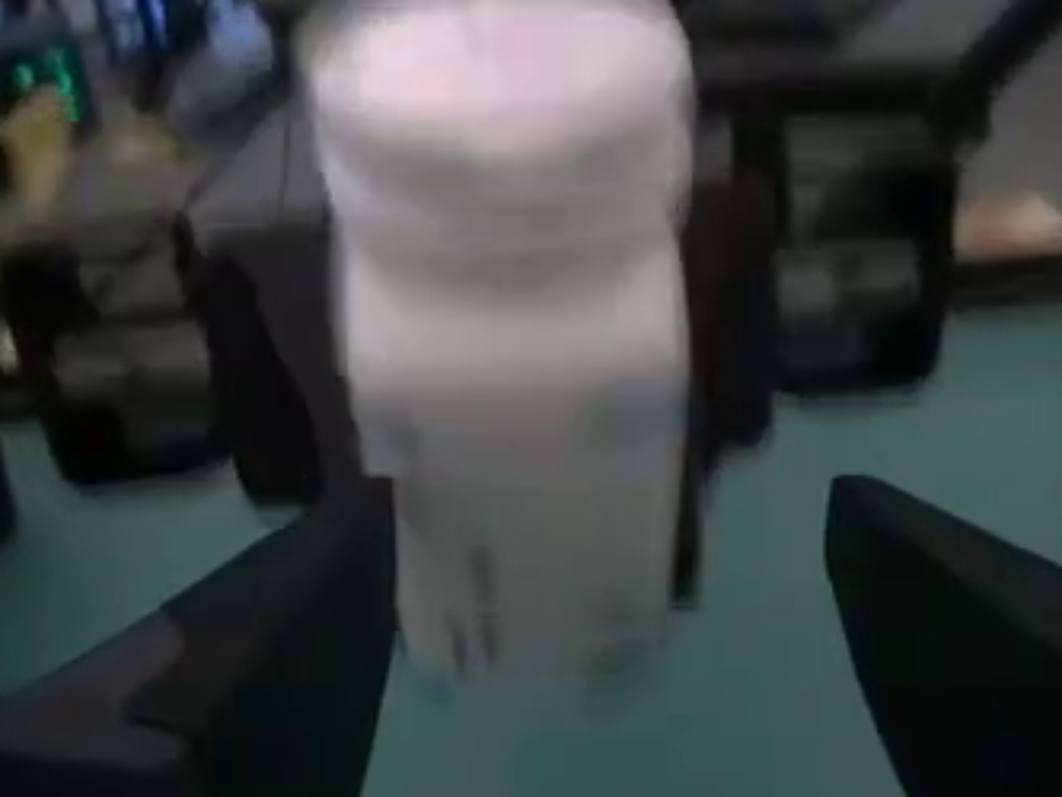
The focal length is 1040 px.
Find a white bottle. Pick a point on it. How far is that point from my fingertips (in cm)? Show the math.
Where the fingertips would meet: at (617, 527), depth ≈ 11.0 cm
White bottle: at (495, 65), depth ≈ 10.8 cm
Forward = object depth - fingertip depth = 10.8 - 11.0 = -0.2 cm
Right of the fingertips ≈ -1.3 cm
Down from the fingertips ≈ -4.8 cm
Distance = √(forward² + right² + down²) = √((-0.2)² + (-1.3)² + (-4.8)²) = 5.0 cm
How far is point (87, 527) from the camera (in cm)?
49.6
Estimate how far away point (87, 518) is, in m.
0.502
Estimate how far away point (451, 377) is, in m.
0.109
